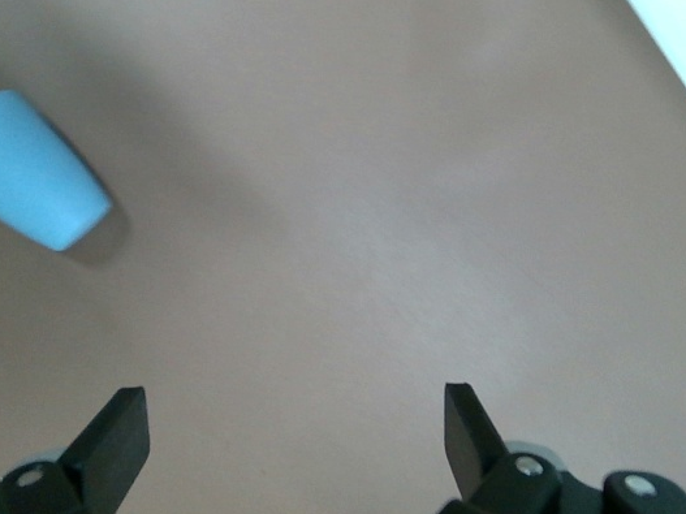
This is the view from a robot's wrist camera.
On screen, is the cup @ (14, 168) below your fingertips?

No.

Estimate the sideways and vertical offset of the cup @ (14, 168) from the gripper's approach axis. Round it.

Left: 19 centimeters / up: 7 centimeters.

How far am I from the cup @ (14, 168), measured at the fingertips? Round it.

~27 centimeters.

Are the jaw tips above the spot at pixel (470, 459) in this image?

Yes.

